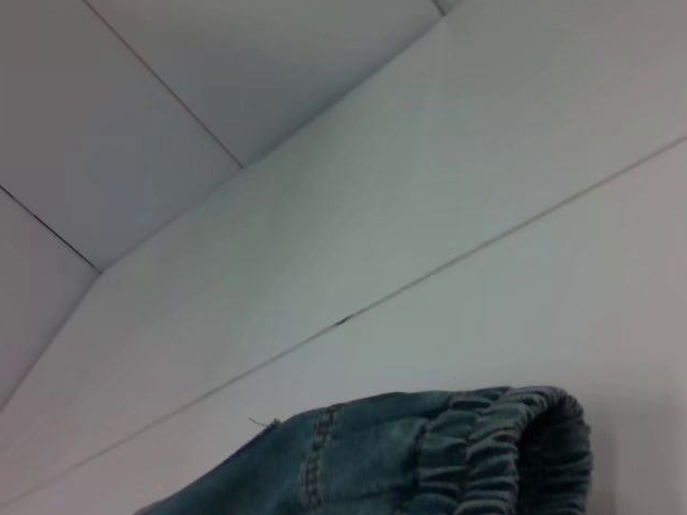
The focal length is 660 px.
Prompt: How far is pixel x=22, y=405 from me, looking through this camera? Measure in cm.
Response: 92.9 centimeters or so.

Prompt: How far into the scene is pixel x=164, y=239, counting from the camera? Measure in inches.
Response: The camera is 43.9 inches from pixel x=164, y=239.

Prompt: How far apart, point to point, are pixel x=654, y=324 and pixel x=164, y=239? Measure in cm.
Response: I get 94.4 centimeters.

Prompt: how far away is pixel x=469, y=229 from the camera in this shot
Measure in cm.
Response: Pixel x=469, y=229 sits about 44.2 centimeters away.

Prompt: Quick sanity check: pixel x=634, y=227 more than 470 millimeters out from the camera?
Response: No

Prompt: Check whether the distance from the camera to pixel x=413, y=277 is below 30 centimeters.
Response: No

